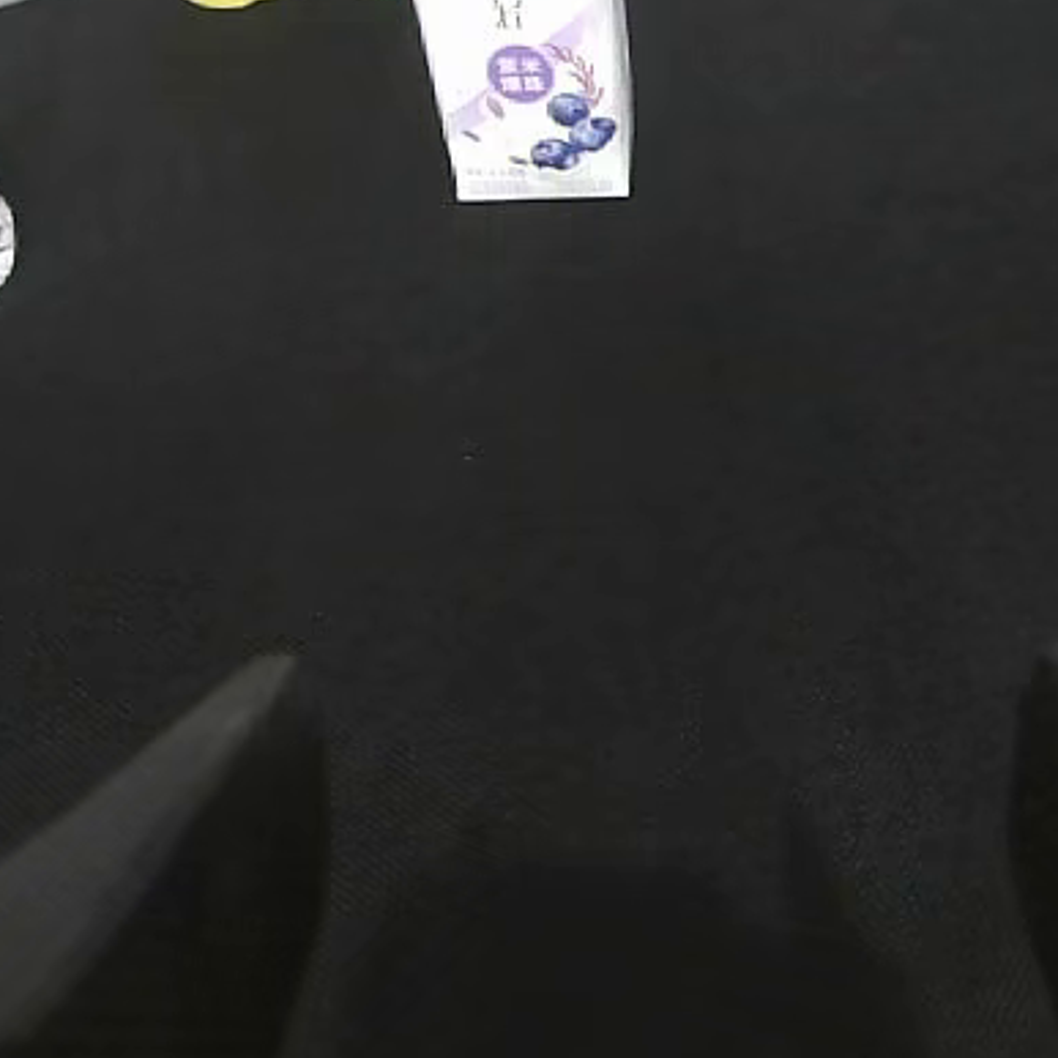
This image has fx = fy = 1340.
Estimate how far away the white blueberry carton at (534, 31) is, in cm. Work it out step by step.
Physical size ≈ 5.6 cm
Edge pixels: (421, 40), (628, 25)
Size in pixels = √((628 − 421)² + (40 − 25)²) = 208 px
Distance from the camera = focal length × physical size / size in pixels = 1340 × 5.6 / 208 = 36.1 cm
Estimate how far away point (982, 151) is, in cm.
40.1
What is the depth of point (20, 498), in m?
0.34
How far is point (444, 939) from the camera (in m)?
0.27
